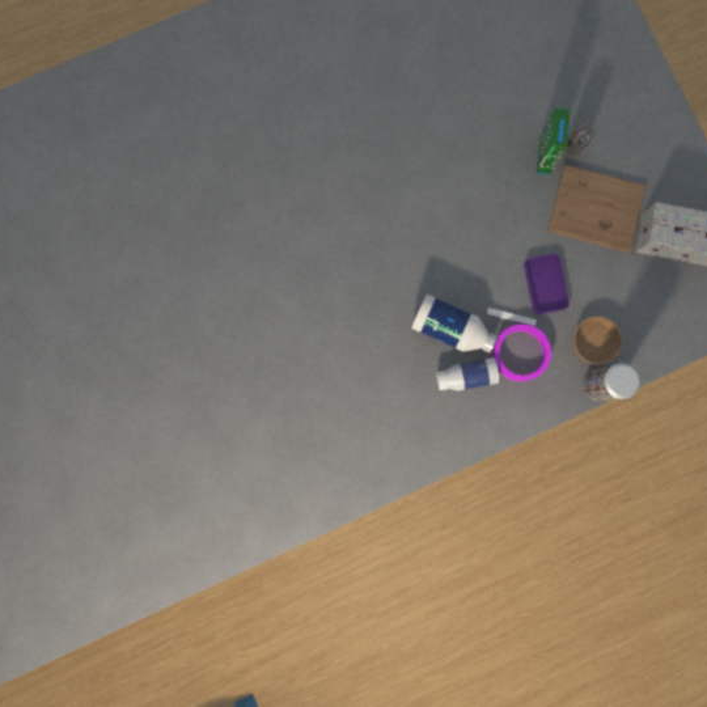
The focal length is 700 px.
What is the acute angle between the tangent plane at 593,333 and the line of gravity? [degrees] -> 90
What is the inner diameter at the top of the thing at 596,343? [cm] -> 7.5
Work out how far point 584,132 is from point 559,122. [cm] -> 6.9
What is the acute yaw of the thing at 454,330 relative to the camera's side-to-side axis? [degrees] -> 25
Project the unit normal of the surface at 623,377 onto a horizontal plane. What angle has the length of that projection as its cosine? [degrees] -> 90
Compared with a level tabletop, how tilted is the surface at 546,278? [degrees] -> 0
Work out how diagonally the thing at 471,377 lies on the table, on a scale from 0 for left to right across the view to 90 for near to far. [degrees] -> 10
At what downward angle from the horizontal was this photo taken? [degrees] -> 84
